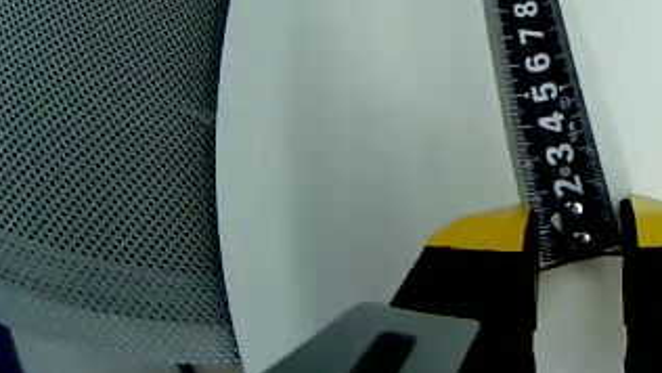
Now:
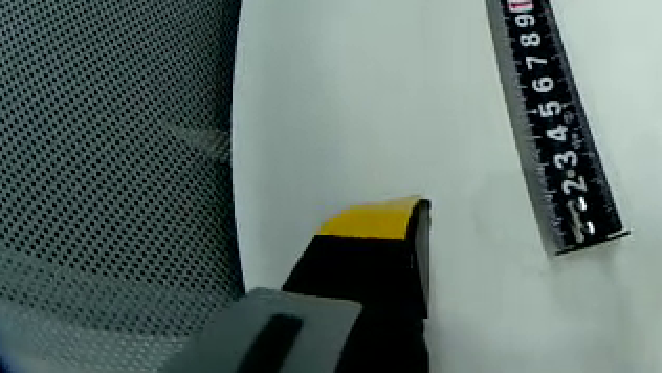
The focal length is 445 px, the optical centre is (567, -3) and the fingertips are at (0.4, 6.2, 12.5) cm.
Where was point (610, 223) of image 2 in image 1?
[607, 232]
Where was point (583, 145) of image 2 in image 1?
[580, 137]
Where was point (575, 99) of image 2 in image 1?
[573, 80]
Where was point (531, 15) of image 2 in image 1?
out of view
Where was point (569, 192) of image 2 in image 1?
[562, 194]
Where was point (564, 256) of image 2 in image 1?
[551, 270]
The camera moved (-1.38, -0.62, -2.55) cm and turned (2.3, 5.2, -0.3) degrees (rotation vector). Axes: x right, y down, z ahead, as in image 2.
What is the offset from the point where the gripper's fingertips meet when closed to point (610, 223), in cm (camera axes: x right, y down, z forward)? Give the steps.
In image 1: (607, 232)
Lens distortion: large, but it has little effect on this depth
With the camera's turn undone = (607, 232) rotated by (-2.3, -5.2, 0.3) degrees = (566, 254)
Disparity in x = 566 − 610 = -44 px
Pixels from centre = 566 − 567 = -1 px
Depth = (focal length × move right − pixels from centre × move ahead) ÷ disparity = (445 × (-1.38) − (-1) × (-2.55)) ÷ (-44) = (-614.1 − 2.55) ÷ (-44) = -616.65 ÷ (-44) = 14.0 cm
Right of the camera ≈ 1.5 cm
Down from the camera ≈ 7.8 cm
From the fingertips = (right, down, depth) − fingertips = (1.5, 7.8, 14.0) − (0.4, 6.2, 12.5) = (1.1, 1.6, 1.5) cm
If I closed now, would that point be between the fingertips? maybe
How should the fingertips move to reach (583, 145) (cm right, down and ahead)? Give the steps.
In image 1: (580, 137)
Lens distortion: small
With the camera's turn undone = (580, 137) rotated by (-2.3, -5.2, 0.3) degrees = (539, 157)
Disparity in x = 539 − 583 = -44 px
Pixels from centre = 539 − 567 = -28 px
Depth = (focal length × move right − pixels from centre × move ahead) ÷ disparity = (445 × (-1.38) − (-28) × (-2.55)) ÷ (-44) = (-614.1 − 71.4) ÷ (-44) = -685.5 ÷ (-44) = 15.6 cm
Right of the camera ≈ 0.6 cm
Down from the camera ≈ 5.4 cm
From the fingertips = (right, down, depth) − fingertips = (0.6, 5.4, 15.6) − (0.4, 6.2, 12.5) = (0.2, -0.8, 3.1) cm
If I closed now, would that point be between the fingertips? no
